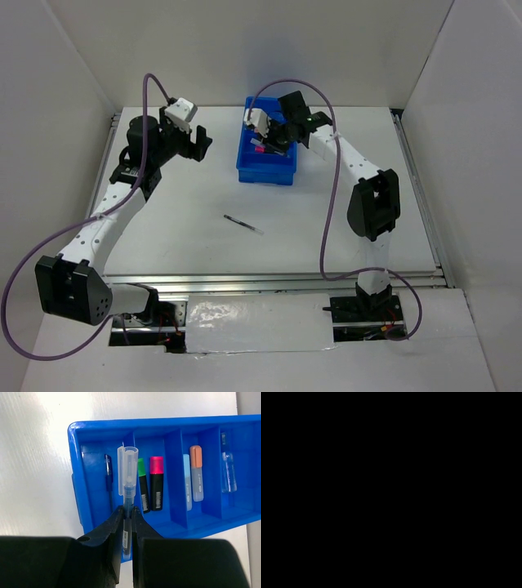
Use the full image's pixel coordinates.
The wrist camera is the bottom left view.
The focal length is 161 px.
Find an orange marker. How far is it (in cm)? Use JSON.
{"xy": [196, 471], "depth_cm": 33.1}
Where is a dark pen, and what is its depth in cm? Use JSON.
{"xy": [109, 473], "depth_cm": 28.5}
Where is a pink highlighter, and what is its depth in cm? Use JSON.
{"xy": [156, 482], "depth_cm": 30.4}
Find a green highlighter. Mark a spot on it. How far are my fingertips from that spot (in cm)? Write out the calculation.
Where the fingertips would meet: at (127, 509), depth ~ 14.9 cm
Green highlighter: at (143, 484), depth ~ 29.7 cm
Forward = object depth - fingertip depth = 29.7 - 14.9 = 14.8 cm
Right of the fingertips ~ 2.2 cm
Down from the fingertips ~ -2.8 cm
Distance = sqrt(forward**2 + right**2 + down**2) = sqrt(14.8**2 + 2.2**2 + (-2.8)**2) = 15.2 cm
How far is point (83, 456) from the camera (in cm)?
27.4
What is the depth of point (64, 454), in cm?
26.7
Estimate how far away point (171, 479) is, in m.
0.312
